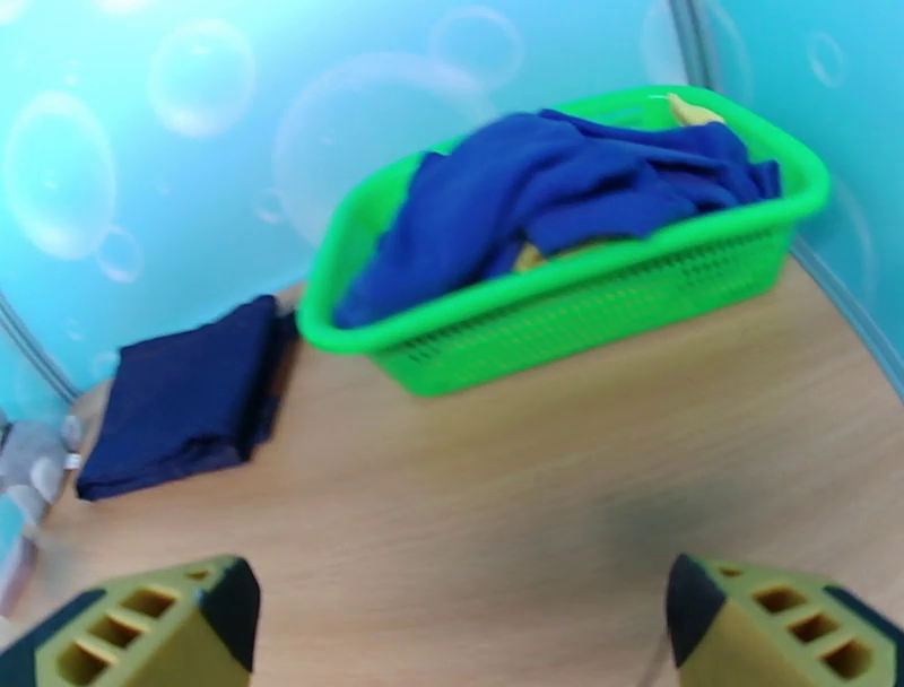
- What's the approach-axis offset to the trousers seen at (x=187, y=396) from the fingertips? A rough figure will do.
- About 29 centimeters, forward only.
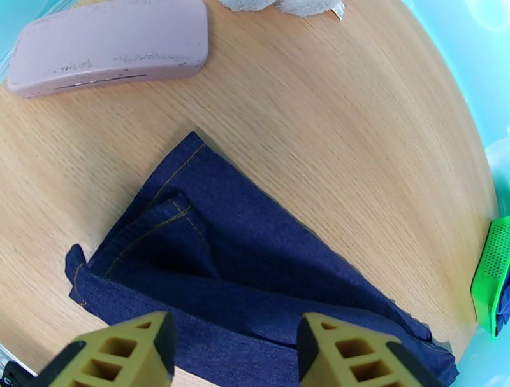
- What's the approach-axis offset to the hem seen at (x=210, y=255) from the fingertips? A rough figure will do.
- About 10 centimeters, forward only.
